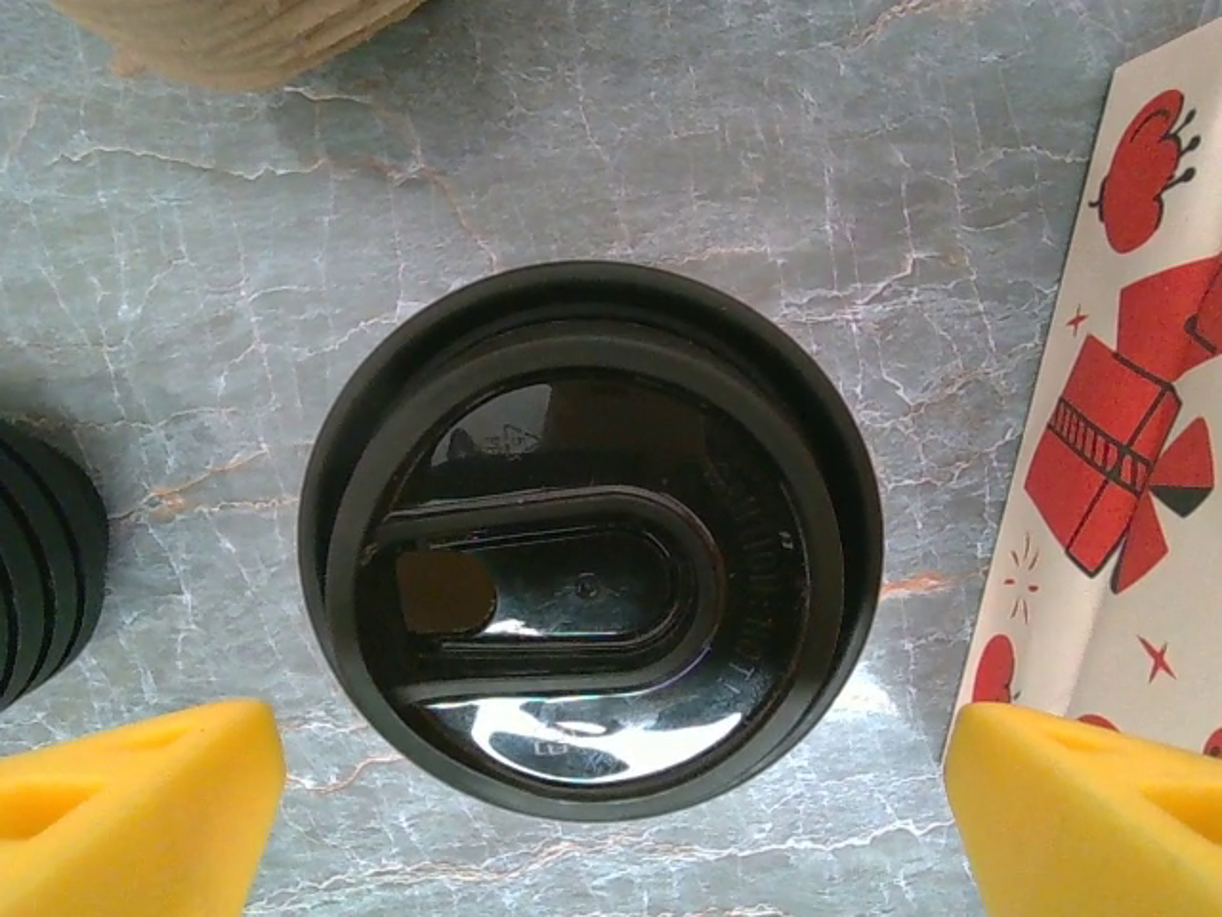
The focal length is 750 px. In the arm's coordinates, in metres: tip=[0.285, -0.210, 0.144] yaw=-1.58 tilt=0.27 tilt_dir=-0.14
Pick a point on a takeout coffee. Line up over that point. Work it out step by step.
Takeout coffee: at (592, 533)
Spot straight below the gripper: (608, 686)
Gap right in the picture: about -0.001 m
Gap up in the picture: about 0.023 m
Picture right, in the arm's axes = (cos(yaw), sin(yaw)) = (cos(-1.58), sin(-1.58)) = (-0.009, -1.000)
Picture up, in the arm's axes = (-sin(yaw), cos(yaw)) = (1.000, -0.009)
Move = gap right * picture right + gap up * picture up = -0.001 * (-0.009, -1.000) + 0.023 * (1.000, -0.009) = (0.023, 0.001) m
Goal = tip + move = (0.285, -0.210) + (0.023, 0.001) = (0.308, -0.209) m
Distance to move = sqrt(0.023^2 + 0.001^2) = 0.023 m
Already lined up (within 0.02 m)? 0.023 >= 0.02, so no
